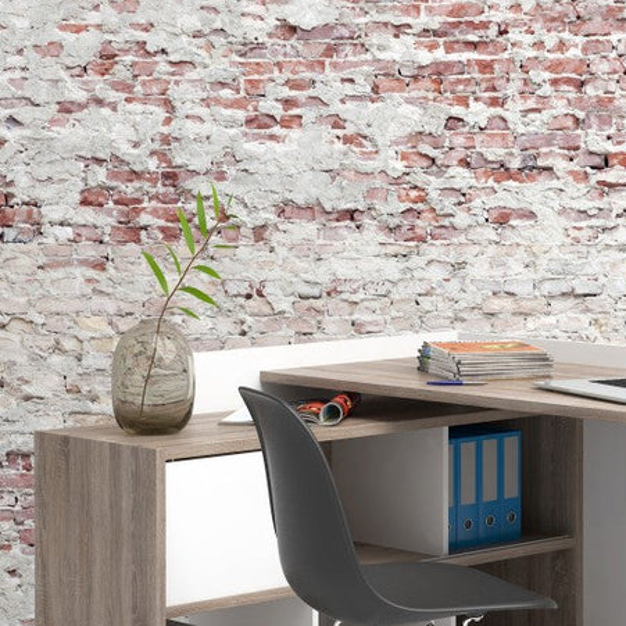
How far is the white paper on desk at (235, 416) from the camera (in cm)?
418.0
